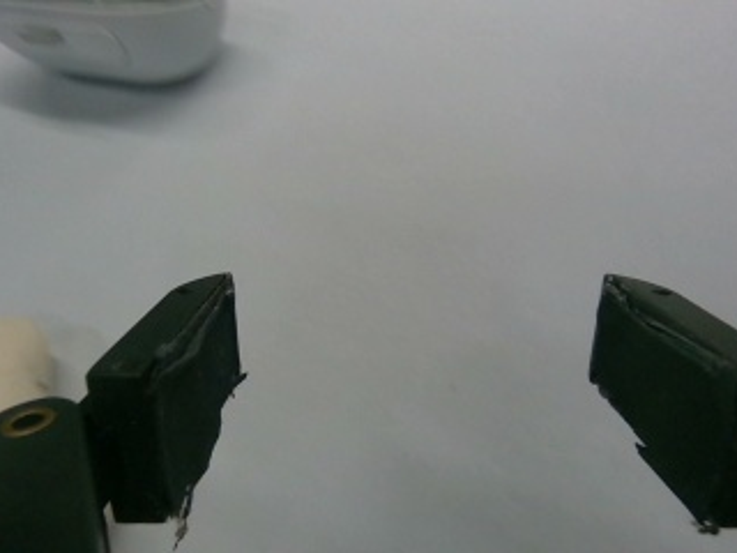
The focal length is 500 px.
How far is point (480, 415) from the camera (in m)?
0.173
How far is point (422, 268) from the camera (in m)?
0.206
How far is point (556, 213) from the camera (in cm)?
22.4
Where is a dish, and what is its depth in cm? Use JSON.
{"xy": [104, 38], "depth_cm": 24.8}
